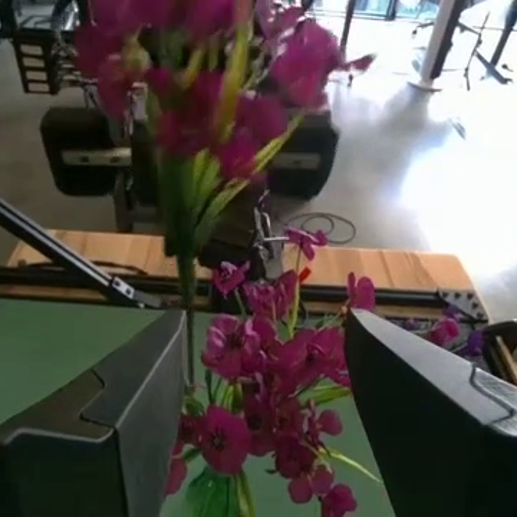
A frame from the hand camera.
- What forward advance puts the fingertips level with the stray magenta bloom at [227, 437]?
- 96 mm
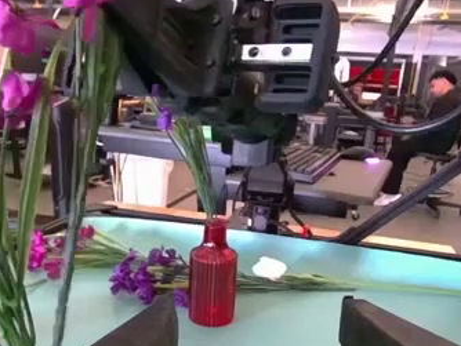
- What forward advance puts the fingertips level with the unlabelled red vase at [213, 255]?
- 389 mm
